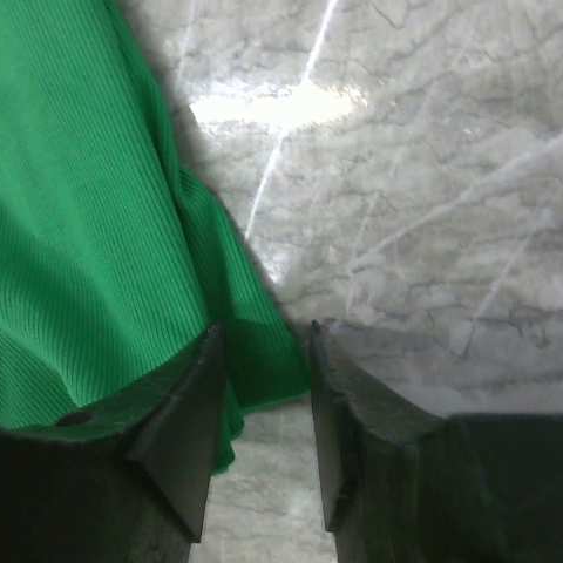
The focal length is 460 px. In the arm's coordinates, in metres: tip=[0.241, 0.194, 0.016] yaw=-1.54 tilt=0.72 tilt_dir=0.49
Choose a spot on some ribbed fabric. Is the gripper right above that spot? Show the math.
Ribbed fabric: at (66, 258)
Where the gripper would land: (269, 334)
Gap right in the picture ~ -0.071 m
Gap up in the picture ~ 0.023 m
Picture right, in the arm's axes = (cos(yaw), sin(yaw)) = (cos(-1.54), sin(-1.54)) = (0.031, -1.000)
Picture up, in the arm's axes = (-sin(yaw), cos(yaw)) = (1.000, 0.031)
Move = gap right * picture right + gap up * picture up = -0.071 * (0.031, -1.000) + 0.023 * (1.000, 0.031) = (0.021, 0.072) m
Target = tip + move = (0.241, 0.194) + (0.021, 0.072) = (0.262, 0.266) m
Distance to move = sqrt(0.021**2 + 0.072**2) = 0.075 m
Lined up (within 0.02 m)? 0.075 >= 0.02, so no
